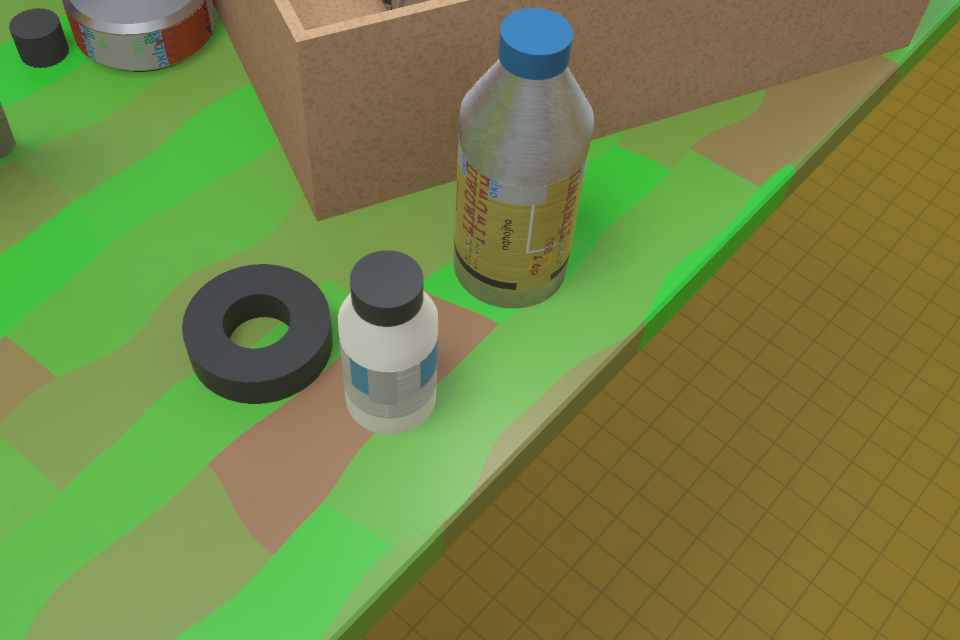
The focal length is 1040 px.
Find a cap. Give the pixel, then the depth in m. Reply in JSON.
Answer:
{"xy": [39, 38], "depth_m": 0.604}

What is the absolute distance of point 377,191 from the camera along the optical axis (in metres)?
0.562

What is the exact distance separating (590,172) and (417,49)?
0.140 metres

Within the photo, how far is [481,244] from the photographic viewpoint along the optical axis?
1.639 ft

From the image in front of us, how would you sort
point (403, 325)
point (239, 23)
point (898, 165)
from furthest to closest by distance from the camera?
point (898, 165)
point (239, 23)
point (403, 325)

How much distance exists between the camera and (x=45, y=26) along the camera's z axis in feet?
2.000

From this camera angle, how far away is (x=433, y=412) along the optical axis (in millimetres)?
494

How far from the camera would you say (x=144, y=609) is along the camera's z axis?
0.431 meters

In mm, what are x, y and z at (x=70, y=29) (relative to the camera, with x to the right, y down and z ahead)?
(-252, -179, 641)

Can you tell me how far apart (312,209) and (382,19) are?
0.124 m

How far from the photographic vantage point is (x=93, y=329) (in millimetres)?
512

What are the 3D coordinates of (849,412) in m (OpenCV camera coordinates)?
(0.519, 0.130, 1.464)

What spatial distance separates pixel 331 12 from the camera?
2.161ft

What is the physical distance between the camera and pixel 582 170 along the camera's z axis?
474mm

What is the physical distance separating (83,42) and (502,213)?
0.301 metres

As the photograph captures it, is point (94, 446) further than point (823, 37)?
No

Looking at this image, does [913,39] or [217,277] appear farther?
[913,39]

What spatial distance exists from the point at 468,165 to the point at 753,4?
216 mm
